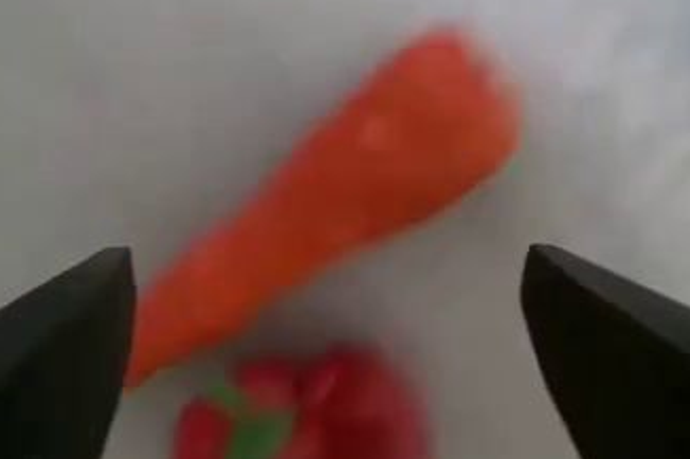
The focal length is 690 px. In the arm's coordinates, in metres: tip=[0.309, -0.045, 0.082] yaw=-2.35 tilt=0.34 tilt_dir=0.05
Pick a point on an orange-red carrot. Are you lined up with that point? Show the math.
Orange-red carrot: pixel (415, 140)
Going straight down, the gripper lands at: (368, 205)
Gap right in the image ≈ 0.011 m
Gap up in the image ≈ 0.017 m
Image right, in the arm's axes = (cos(yaw), sin(yaw)) = (cos(-2.35), sin(-2.35)) = (-0.703, -0.711)
Image up, in the arm's axes = (-sin(yaw), cos(yaw)) = (0.711, -0.703)
Move = gap right × image right + gap up × image up = 0.011 × (-0.703, -0.711) + 0.017 × (0.711, -0.703) = (0.004, -0.020) m
Goal = tip + move = (0.309, -0.045) + (0.004, -0.020) = (0.313, -0.065) m
Distance to move = √(0.004² + (-0.020)²) = 0.02040 m
Lined up (within 0.02 m)? 0.02040 ≥ 0.02, so no
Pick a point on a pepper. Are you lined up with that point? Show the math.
Pepper: pixel (303, 447)
Going straight down, the gripper lands at: (368, 205)
Gap right in the image ≈ -0.011 m
Gap up in the image ≈ -0.053 m
Image right, in the arm's axes = (cos(yaw), sin(yaw)) = (cos(-2.35), sin(-2.35)) = (-0.703, -0.711)
Image up, in the arm's axes = (-sin(yaw), cos(yaw)) = (0.711, -0.703)
Move = gap right × image right + gap up × image up = -0.011 × (-0.703, -0.711) + (-0.053) × (0.711, -0.703) = (-0.030, 0.045) m
Goal = tip + move = (0.309, -0.045) + (-0.030, 0.045) = (0.279, 0.000) m
Distance to move = √((-0.030)² + 0.045²) = 0.054 m
Lined up (within 0.02 m)? 0.054 ≥ 0.02, so no
